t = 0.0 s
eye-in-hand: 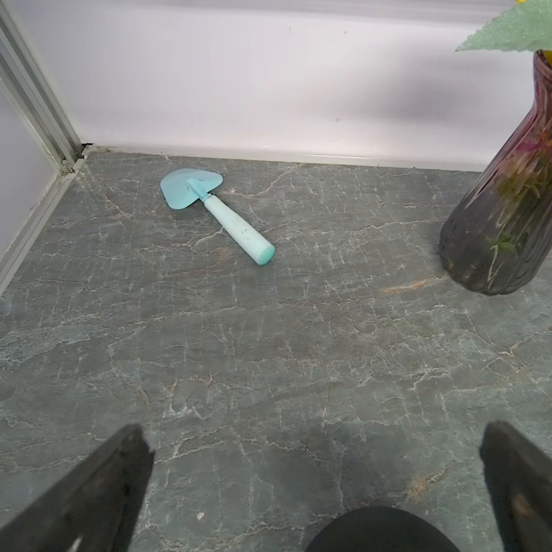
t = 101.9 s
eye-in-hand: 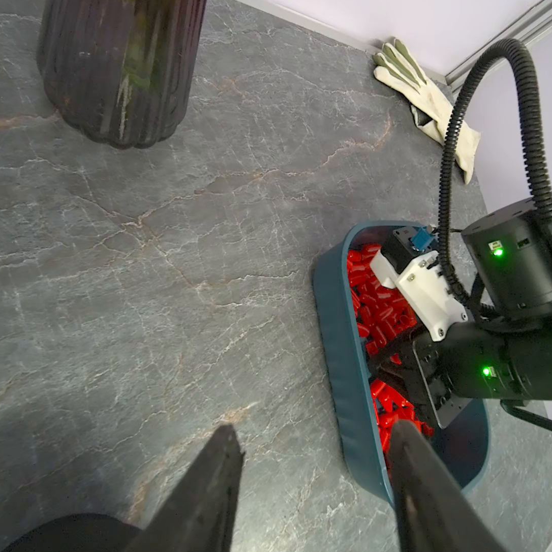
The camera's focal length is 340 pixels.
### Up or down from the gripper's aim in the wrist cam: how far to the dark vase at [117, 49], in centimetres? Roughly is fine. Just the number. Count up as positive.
+10

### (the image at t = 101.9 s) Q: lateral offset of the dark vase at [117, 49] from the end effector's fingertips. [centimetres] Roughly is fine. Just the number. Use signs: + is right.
-12

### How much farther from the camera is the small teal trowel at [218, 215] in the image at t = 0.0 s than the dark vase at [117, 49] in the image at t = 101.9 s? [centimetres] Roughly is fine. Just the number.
18

